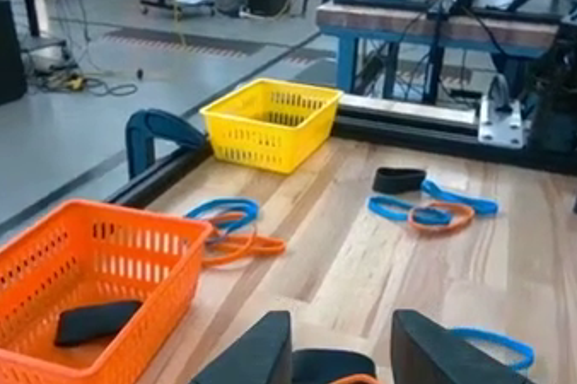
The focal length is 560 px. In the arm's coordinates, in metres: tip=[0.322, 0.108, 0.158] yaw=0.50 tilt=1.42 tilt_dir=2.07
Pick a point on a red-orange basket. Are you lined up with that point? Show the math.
Red-orange basket: pixel (41, 378)
Where the gripper would land if lowered straight down: below the image
Offset right in the image: about -0.130 m
Offset up in the image: about 0.112 m
Image right, in the arm's axes = (cos(yaw), sin(yaw)) = (cos(0.50), sin(0.50)) = (0.878, 0.479)
Image up, in the arm's axes = (-sin(yaw), cos(yaw)) = (-0.479, 0.878)
Move = offset right * image right + offset up * image up = -0.130 * (0.878, 0.479) + 0.112 * (-0.479, 0.878) = (-0.168, 0.036) m
Goal = tip + move = (0.322, 0.108) + (-0.168, 0.036) = (0.154, 0.144) m
Length of the move = sqrt((-0.168)^2 + 0.036^2) = 0.172 m
Lined up (within 0.02 m)? 0.172 >= 0.02, so no
